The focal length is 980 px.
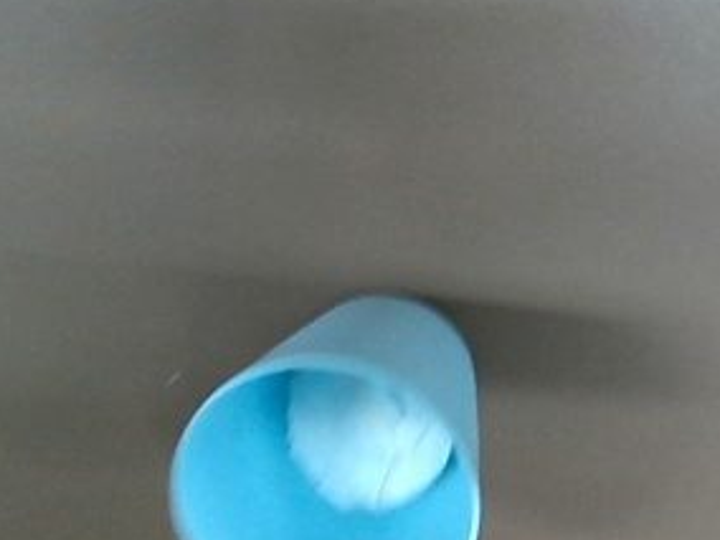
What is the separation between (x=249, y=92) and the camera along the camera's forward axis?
31.0cm

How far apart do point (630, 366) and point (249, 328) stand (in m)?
0.125

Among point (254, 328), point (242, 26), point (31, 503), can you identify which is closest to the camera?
point (242, 26)

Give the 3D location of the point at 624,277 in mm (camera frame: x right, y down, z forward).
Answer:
(83, 2, 299)

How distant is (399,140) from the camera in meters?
0.303

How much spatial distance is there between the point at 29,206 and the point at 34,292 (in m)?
0.030

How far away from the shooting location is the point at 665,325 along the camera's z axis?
11.82 inches

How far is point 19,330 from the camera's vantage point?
1.157 ft

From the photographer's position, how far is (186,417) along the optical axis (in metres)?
0.349

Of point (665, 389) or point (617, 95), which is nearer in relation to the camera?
point (617, 95)

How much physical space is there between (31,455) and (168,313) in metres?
0.078

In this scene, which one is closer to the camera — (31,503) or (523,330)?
(523,330)

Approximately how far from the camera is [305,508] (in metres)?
0.310

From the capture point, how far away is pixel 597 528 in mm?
326

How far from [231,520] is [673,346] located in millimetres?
143

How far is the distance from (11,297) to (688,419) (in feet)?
0.749

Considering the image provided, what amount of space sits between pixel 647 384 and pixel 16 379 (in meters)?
0.215

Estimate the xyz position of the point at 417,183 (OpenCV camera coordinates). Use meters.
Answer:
(0.018, -0.027, 0.306)

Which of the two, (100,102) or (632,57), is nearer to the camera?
(632,57)

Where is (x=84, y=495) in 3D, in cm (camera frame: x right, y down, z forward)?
(-9.5, 8.0, 36.7)

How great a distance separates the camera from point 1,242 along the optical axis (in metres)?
0.344

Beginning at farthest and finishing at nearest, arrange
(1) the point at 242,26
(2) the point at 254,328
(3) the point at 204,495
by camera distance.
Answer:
1. (2) the point at 254,328
2. (1) the point at 242,26
3. (3) the point at 204,495

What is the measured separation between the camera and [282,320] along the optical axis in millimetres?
330
